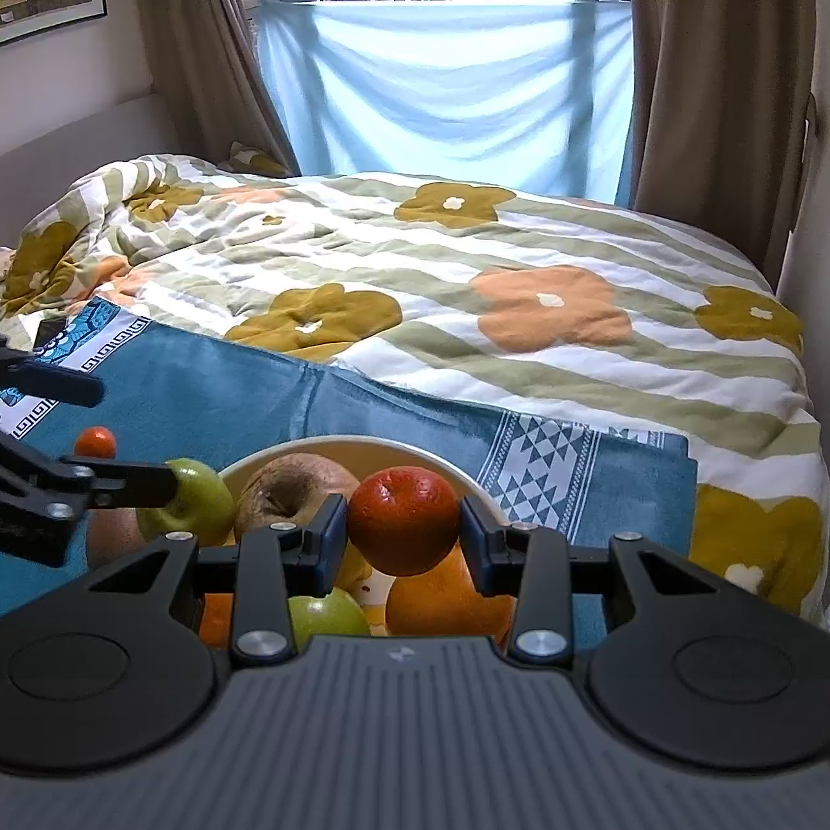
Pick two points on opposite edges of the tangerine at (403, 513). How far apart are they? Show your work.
True span: about 3.1 cm
Opposite edges: (403, 466), (403, 576)
Apparent span = 576 - 466 = 110 px
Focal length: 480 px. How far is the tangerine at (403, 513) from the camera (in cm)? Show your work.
Distance from the camera = focal length * true span / apparent span = 480 * 3.1 / 110 = 13.5 cm
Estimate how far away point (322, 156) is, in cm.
163.7
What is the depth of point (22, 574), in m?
0.25
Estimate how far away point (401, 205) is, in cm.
115.3
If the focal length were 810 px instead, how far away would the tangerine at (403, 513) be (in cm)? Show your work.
Distance from the camera = focal length * true span / apparent span = 810 * 3.1 / 110 = 22.8 cm
